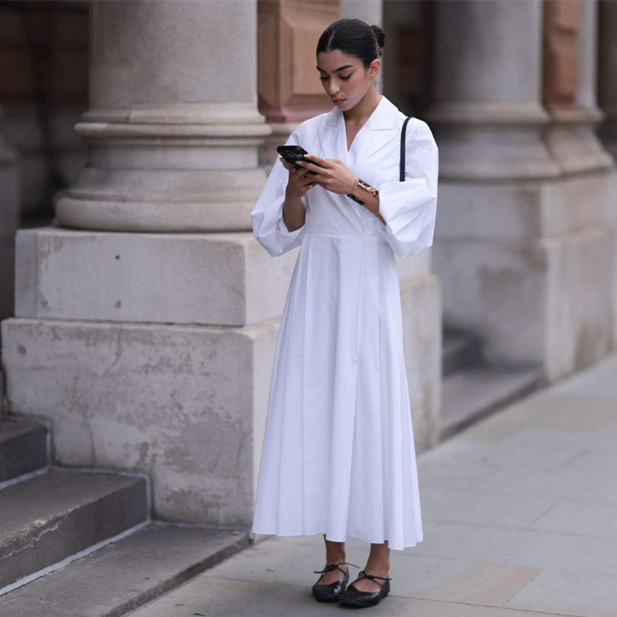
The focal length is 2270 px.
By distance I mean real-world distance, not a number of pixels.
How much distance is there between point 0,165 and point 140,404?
6673 millimetres

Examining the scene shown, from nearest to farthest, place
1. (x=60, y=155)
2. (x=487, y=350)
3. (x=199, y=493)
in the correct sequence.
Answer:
(x=199, y=493) < (x=487, y=350) < (x=60, y=155)

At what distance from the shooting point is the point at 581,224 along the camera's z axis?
16.1 meters

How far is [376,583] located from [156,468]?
5.47 feet

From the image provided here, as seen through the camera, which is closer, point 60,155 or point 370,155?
point 370,155

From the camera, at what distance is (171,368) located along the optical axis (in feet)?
29.7

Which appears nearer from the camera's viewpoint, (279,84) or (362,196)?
(362,196)

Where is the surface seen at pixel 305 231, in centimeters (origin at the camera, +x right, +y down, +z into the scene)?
(-1, -26, 766)

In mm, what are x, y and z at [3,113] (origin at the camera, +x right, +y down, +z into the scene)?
(-2523, -1610, 18750)

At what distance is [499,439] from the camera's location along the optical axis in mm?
12365

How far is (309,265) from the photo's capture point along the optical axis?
7535 millimetres

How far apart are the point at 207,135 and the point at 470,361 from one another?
590cm

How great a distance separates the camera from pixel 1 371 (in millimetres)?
9555

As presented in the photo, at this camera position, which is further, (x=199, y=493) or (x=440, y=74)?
(x=440, y=74)

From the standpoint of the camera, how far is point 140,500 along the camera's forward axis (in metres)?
9.12

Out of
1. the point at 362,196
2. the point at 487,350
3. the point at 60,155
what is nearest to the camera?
the point at 362,196

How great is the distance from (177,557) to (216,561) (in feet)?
0.69

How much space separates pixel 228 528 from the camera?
29.7 ft

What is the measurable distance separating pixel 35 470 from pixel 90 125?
1489mm

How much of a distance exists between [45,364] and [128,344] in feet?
1.44

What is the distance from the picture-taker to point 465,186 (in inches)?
584

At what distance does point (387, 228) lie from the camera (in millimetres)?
7299

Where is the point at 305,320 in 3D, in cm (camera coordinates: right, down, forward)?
(-1, 4, 751)
